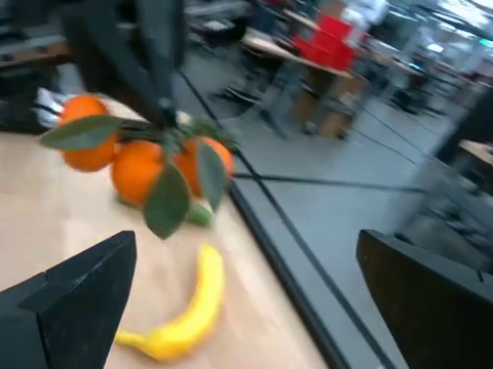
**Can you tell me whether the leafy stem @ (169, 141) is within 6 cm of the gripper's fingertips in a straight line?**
No

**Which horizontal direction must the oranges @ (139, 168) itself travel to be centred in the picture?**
right

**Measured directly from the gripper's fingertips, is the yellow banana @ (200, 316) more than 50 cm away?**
No

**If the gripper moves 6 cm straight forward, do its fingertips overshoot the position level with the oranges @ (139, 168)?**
No

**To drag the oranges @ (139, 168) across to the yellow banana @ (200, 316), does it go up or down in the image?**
down

